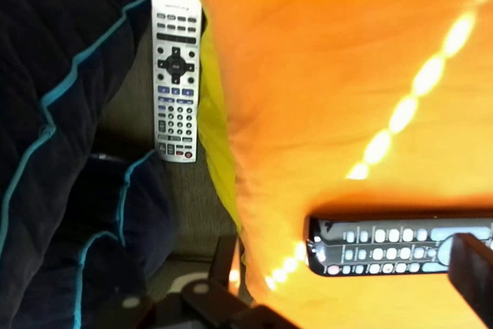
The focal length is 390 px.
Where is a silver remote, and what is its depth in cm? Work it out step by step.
Location: (175, 107)
Endpoints: (152, 81), (199, 81)
Apparent span = 199 − 152 = 47 px
Actual span ≈ 5.0 cm
Distance from the camera = focal length × actual span / apparent span = 390 × 5.0 / 47 = 41.5 cm
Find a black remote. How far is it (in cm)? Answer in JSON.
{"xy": [386, 237], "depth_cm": 26.5}
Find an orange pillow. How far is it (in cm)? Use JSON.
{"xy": [301, 107], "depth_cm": 25.5}
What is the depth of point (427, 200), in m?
0.273
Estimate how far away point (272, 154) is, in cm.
27.2
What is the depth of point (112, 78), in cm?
35.7
